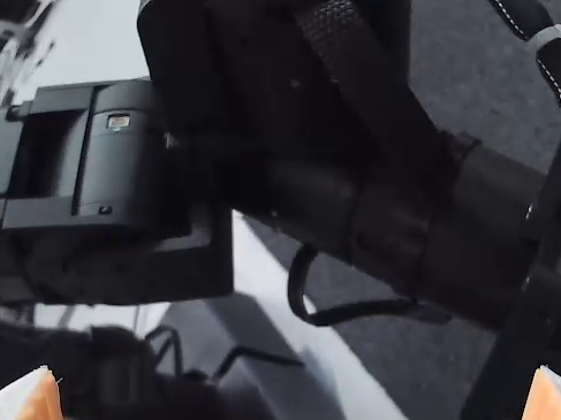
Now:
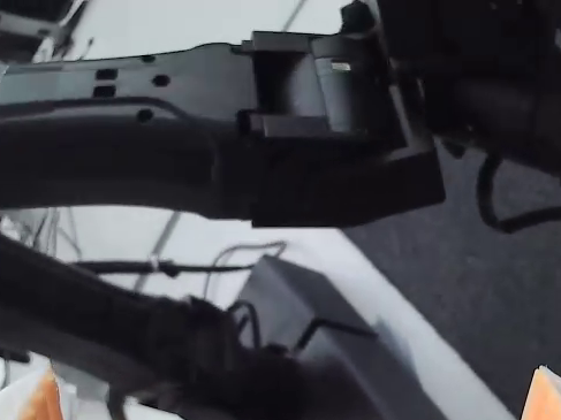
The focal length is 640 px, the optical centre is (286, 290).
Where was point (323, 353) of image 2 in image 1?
[241, 382]
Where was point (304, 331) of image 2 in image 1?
[224, 360]
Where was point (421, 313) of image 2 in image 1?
[347, 344]
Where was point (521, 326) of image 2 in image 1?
[450, 363]
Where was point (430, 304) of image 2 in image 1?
[357, 335]
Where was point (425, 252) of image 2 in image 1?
[355, 280]
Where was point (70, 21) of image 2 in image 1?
[35, 22]
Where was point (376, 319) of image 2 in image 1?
[303, 347]
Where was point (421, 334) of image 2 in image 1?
[347, 365]
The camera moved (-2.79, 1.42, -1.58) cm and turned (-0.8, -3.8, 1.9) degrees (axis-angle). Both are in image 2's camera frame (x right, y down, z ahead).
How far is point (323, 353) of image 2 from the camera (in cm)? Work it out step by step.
Match in image 1: (241, 382)
Lens distortion: small
With the camera's turn undone = (241, 382) rotated by (0.8, 3.8, -1.9) degrees = (286, 373)
Shift in x = 286 - 323 = -37 px
Pixels from centre = 286 - 286 = 0 px
Depth = (focal length × move right - pixels from centre × move ahead) / shift = (640 × (-2.79) - 0 × (-1.58)) / (-37) = (-1785.6 - 0) / (-37) = -1785.6 / (-37) = 48.3 cm
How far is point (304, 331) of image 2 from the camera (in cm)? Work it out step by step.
Match in image 1: (224, 360)
Lens distortion: small
With the camera's turn undone = (224, 360) rotated by (0.8, 3.8, -1.9) degrees = (269, 352)
Shift in x = 269 - 304 = -35 px
Pixels from centre = 269 - 286 = -17 px
Depth = (focal length × move right - pixels from centre × move ahead) / shift = (640 × (-2.79) - (-17) × (-1.58)) / (-35) = (-1785.6 - 26.86) / (-35) = -1812.46 / (-35) = 51.8 cm
